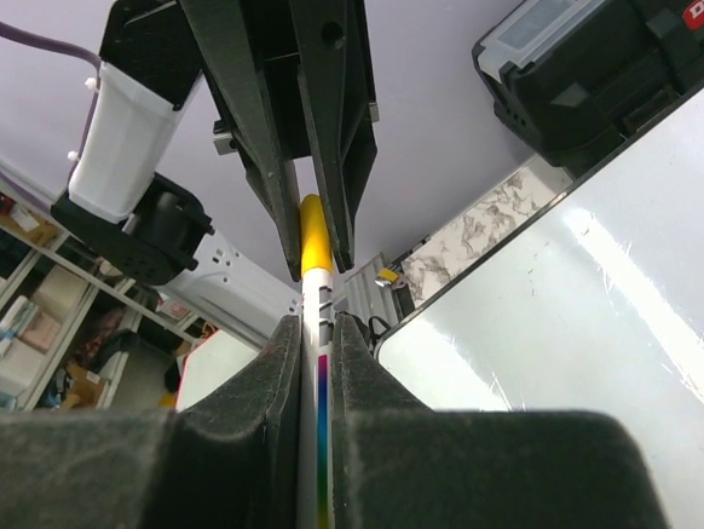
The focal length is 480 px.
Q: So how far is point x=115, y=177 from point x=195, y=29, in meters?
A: Straight line: 0.274 metres.
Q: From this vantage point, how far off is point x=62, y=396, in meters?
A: Close to 1.993 metres.
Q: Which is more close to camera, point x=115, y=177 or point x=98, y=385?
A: Going with point x=115, y=177.
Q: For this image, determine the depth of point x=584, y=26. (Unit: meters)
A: Approximately 0.479 metres.
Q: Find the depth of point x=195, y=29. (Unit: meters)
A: I'd estimate 0.164 metres.
